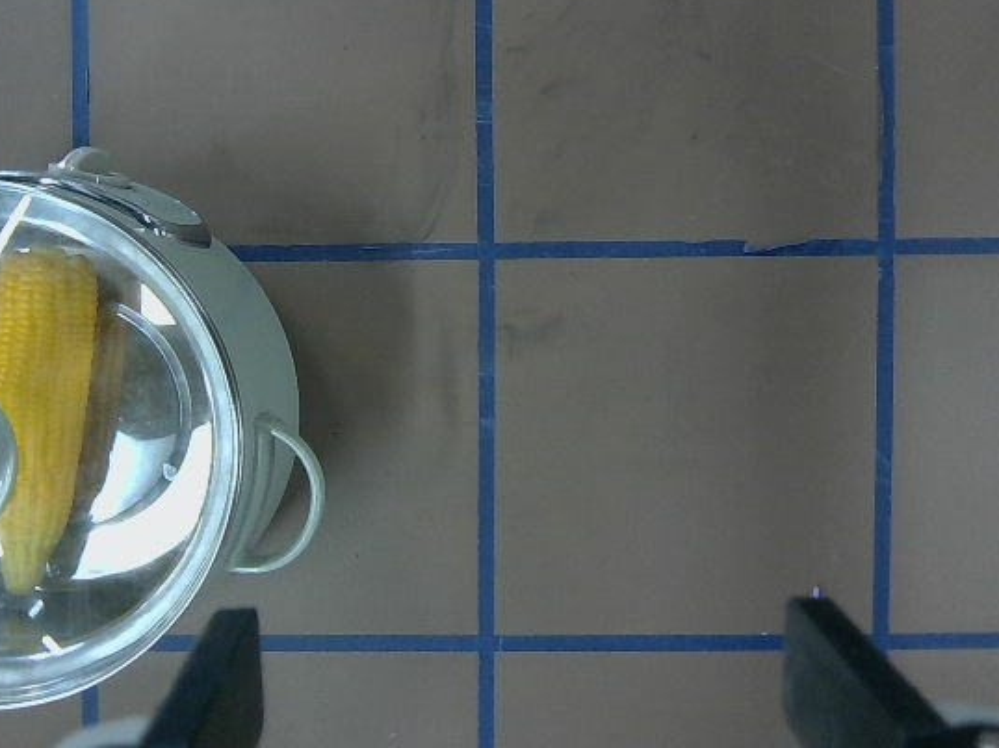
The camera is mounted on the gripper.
(1) What distance separates the lid near (x=49, y=427) from the camera?
Solution: About 40.9 cm.
(2) how far ahead of the gripper tips is the corn near (x=41, y=335) along its axis
Solution: About 25.8 cm.
(3) Up or down from the gripper's aim in the wrist cam: how far to the corn near (x=41, y=335)?
Solution: 1.9 cm up.
